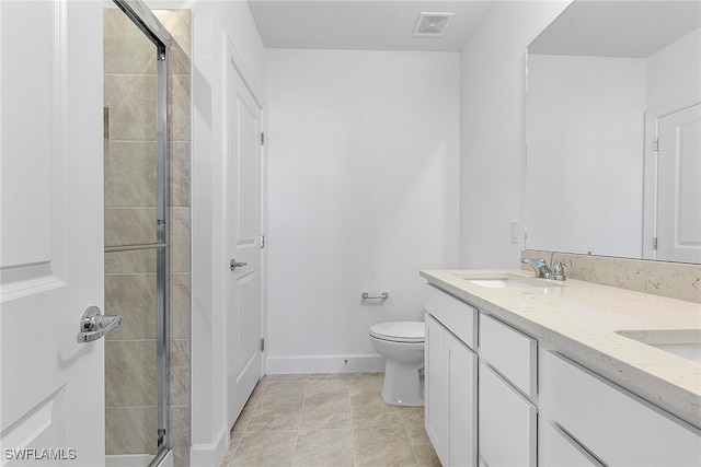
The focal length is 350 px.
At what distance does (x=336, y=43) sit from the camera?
2.53m

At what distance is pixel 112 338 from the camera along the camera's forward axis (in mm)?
1200

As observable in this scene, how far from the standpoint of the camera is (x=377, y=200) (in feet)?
8.75

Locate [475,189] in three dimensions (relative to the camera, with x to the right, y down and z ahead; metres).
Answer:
(0.86, -0.30, 2.40)

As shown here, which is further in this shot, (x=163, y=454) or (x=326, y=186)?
(x=326, y=186)

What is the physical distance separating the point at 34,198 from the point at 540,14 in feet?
6.67

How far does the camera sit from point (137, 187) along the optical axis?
53.0 inches

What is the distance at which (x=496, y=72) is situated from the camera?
2.08 metres

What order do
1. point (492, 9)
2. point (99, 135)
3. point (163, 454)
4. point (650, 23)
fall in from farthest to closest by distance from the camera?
point (492, 9) → point (163, 454) → point (650, 23) → point (99, 135)

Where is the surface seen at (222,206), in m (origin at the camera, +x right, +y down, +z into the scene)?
(-0.61, -0.13, 1.66)

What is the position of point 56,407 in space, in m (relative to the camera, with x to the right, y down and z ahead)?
(-0.55, 0.32, 0.65)

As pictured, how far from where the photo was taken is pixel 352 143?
2654 millimetres

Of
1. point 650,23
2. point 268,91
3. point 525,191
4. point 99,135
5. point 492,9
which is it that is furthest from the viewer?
point 268,91

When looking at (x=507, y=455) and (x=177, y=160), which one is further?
(x=177, y=160)

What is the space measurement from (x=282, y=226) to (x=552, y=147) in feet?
5.94

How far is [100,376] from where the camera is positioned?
2.58ft

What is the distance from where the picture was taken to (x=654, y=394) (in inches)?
18.6

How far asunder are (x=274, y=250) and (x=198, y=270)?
3.65ft

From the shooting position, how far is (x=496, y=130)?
209 centimetres

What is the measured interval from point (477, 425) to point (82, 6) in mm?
1477

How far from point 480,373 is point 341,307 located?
1.66 m

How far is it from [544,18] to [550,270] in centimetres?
117
